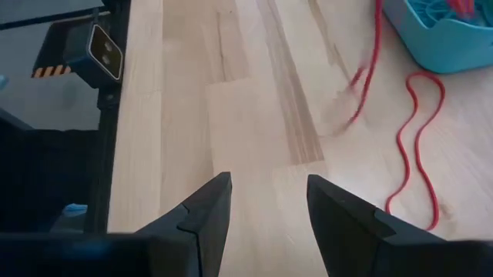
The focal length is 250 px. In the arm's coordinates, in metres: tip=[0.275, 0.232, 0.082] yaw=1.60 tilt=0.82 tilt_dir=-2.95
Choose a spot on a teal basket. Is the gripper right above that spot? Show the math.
Teal basket: pixel (447, 41)
Spot straight below the gripper: (281, 216)
Error right in the picture ≈ 0.142 m
Error up in the picture ≈ 0.128 m
Picture right, in the arm's axes = (cos(yaw), sin(yaw)) = (cos(1.60), sin(1.60)) = (-0.029, 1.000)
Picture up, in the arm's axes = (-sin(yaw), cos(yaw)) = (-1.000, -0.029)
Move = error right × picture right + error up × picture up = 0.142 × (-0.029, 1.000) + 0.128 × (-1.000, -0.029) = (-0.132, 0.138) m
Target = tip + move = (0.275, 0.232) + (-0.132, 0.138) = (0.143, 0.370) m
Distance to move = √((-0.132)² + 0.138²) = 0.191 m
Lined up (within 0.02 m)? 0.191 ≥ 0.02, so no
